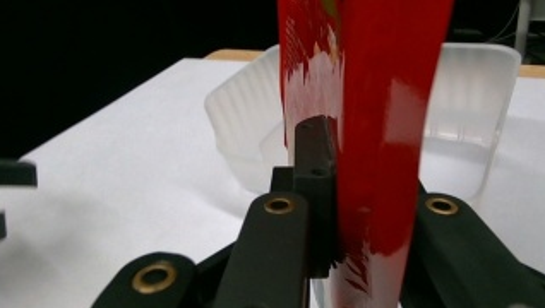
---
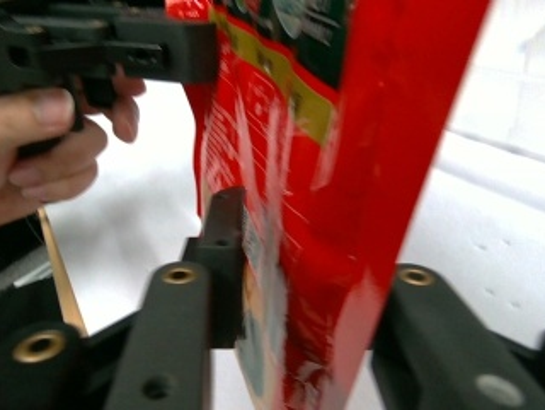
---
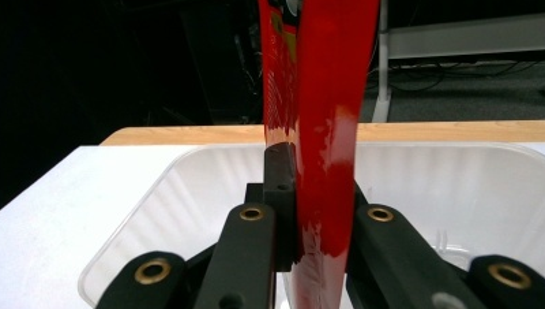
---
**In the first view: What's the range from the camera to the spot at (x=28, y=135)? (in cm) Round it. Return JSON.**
{"answer_cm": 109}

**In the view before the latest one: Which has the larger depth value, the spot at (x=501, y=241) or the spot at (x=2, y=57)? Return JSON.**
{"answer": "spot at (x=501, y=241)"}

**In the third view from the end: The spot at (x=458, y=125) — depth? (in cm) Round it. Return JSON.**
{"answer_cm": 32}

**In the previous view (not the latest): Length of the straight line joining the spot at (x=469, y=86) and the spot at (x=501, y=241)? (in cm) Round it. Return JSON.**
{"answer_cm": 8}

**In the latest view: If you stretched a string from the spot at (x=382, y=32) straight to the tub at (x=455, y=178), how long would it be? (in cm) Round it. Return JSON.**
{"answer_cm": 138}

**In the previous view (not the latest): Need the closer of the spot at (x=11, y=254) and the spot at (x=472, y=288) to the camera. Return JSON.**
{"answer": "spot at (x=472, y=288)"}

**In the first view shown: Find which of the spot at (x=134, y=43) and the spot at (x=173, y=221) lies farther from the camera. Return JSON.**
{"answer": "spot at (x=134, y=43)"}

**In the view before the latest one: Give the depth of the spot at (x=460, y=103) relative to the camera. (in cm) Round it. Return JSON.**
{"answer_cm": 21}

